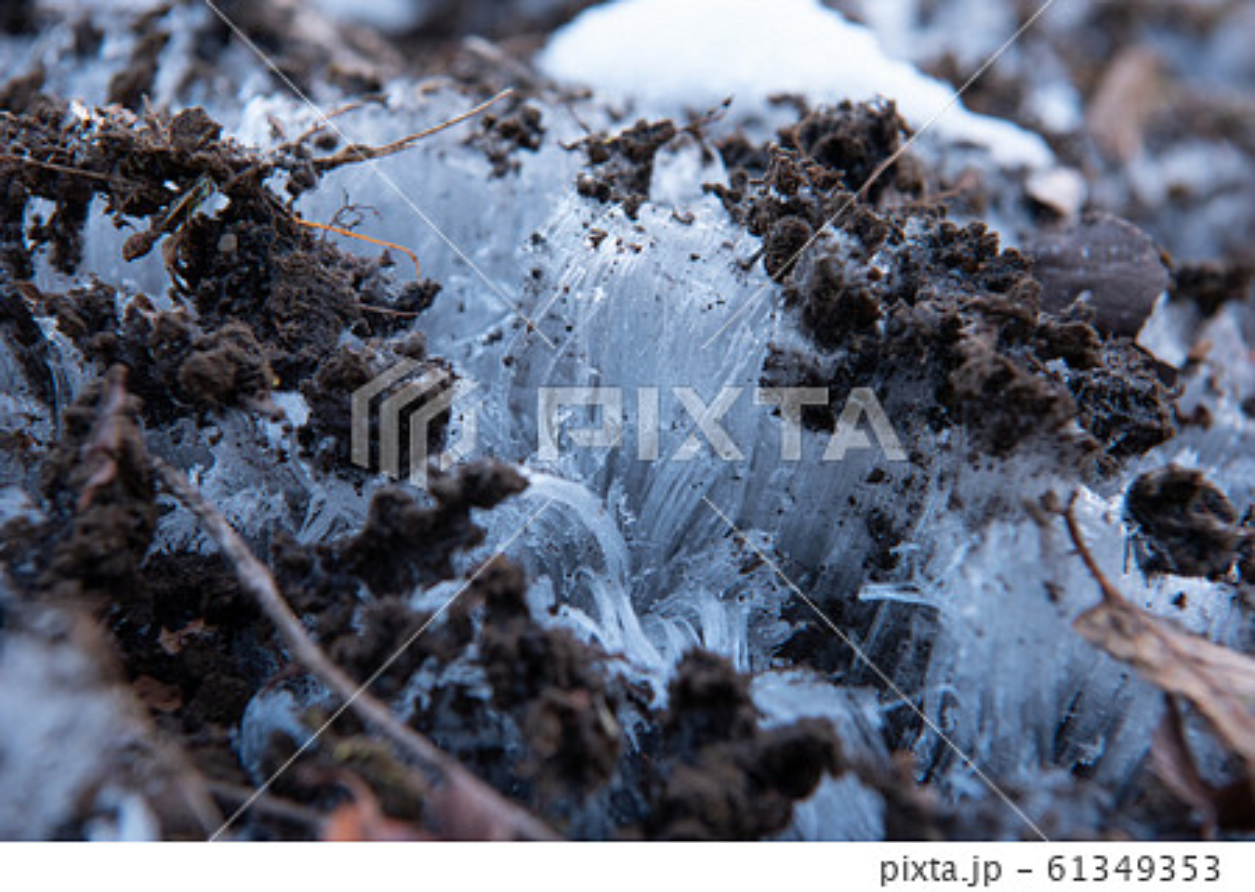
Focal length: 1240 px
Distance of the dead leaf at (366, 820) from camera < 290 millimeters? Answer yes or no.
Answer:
yes
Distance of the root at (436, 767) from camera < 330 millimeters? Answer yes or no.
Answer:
yes
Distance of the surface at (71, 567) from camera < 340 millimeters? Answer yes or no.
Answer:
yes
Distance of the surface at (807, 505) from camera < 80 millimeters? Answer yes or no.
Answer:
no
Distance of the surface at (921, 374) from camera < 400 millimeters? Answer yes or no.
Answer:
yes
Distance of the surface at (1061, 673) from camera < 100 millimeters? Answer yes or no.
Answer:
no
